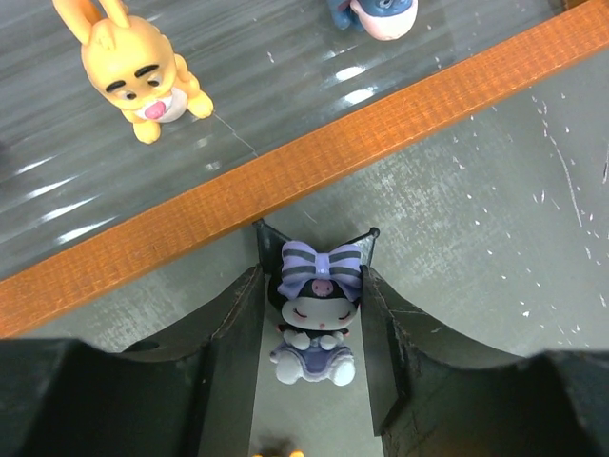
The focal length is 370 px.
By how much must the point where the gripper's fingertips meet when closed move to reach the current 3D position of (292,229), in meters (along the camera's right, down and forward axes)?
(-0.008, -0.019, 0.015)

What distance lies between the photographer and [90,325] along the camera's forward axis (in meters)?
0.157

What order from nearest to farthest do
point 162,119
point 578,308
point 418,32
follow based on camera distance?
point 162,119 → point 418,32 → point 578,308

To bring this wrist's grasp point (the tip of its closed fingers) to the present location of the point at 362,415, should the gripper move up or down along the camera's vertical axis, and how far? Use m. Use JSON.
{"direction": "down", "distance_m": 0.069}

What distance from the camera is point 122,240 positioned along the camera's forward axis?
0.134 m

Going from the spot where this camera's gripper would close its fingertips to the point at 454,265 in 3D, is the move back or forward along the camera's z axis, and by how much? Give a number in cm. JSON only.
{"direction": "forward", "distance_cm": 2.4}

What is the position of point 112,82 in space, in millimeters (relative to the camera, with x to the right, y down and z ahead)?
(-52, -39, 97)

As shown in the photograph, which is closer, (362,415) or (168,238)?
(168,238)

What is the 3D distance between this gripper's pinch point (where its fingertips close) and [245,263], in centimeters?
3.2

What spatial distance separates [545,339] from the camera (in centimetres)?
18.2

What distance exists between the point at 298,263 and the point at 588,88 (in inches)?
6.40

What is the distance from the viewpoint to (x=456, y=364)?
57mm

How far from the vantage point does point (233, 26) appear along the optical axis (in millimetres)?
153

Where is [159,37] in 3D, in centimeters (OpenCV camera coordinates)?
(-4.1, -5.2, 10.1)

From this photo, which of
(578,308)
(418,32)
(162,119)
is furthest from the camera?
(578,308)

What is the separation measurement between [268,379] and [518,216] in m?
0.139

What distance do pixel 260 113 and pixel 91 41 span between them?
72 mm

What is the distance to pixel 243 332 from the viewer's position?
10.5 cm

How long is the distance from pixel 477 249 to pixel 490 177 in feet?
0.112

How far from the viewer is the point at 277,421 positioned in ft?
0.557

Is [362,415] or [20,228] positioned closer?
[20,228]

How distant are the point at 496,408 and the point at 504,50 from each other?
0.145 m

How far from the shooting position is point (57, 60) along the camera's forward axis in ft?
0.480

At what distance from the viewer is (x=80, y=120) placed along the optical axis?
5.85 inches

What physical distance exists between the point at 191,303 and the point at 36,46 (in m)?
0.120

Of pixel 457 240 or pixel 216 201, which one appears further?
pixel 457 240

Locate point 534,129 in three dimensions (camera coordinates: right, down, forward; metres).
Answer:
(0.106, -0.047, 0.173)
